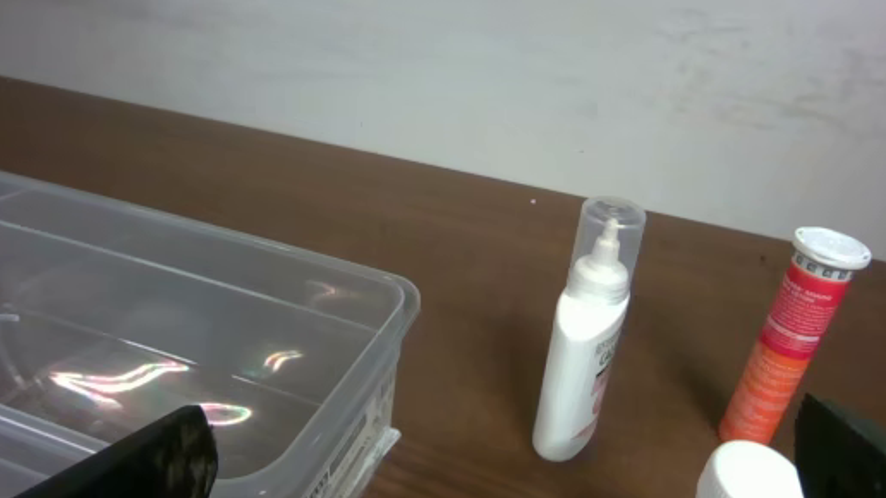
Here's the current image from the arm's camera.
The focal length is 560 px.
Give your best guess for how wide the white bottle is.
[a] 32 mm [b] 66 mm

[a] 32 mm

